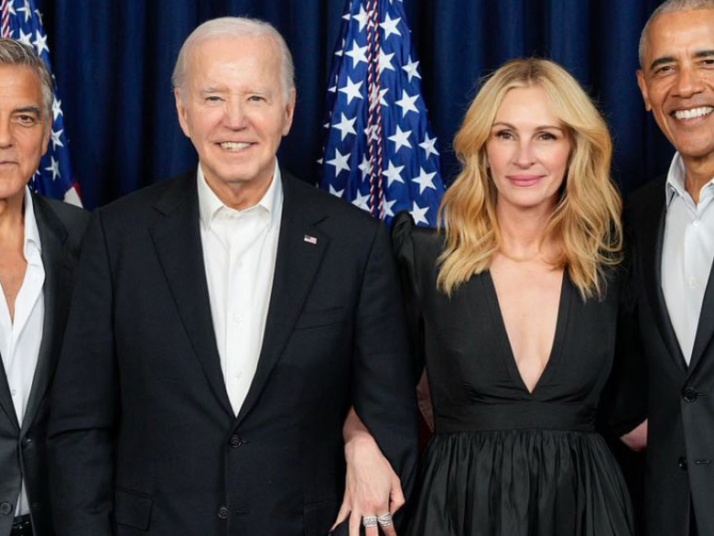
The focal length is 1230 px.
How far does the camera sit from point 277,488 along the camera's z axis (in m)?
2.36

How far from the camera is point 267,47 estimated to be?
253cm

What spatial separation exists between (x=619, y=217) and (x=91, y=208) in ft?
5.33

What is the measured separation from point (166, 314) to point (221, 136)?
0.37m

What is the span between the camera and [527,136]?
2.63 meters

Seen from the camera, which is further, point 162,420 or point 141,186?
point 141,186

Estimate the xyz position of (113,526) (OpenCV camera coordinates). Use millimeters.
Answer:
(-480, 508, 2397)

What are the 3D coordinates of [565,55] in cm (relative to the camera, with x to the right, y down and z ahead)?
(58, -60, 346)

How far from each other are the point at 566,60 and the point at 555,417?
1307 millimetres

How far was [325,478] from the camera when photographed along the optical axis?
8.01 ft

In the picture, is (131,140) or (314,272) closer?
(314,272)

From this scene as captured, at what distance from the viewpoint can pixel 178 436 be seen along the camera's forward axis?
2351 millimetres

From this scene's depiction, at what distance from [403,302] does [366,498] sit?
18.1 inches

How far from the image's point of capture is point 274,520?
236 centimetres

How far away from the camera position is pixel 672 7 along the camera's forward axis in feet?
8.78

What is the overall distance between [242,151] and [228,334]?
0.36 metres

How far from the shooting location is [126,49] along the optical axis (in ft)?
12.0

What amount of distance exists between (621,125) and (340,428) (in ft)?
4.71

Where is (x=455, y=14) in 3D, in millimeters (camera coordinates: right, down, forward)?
(284, -730, 3554)

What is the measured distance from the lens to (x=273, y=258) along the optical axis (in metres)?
2.48

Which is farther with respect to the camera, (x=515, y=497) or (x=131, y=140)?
(x=131, y=140)
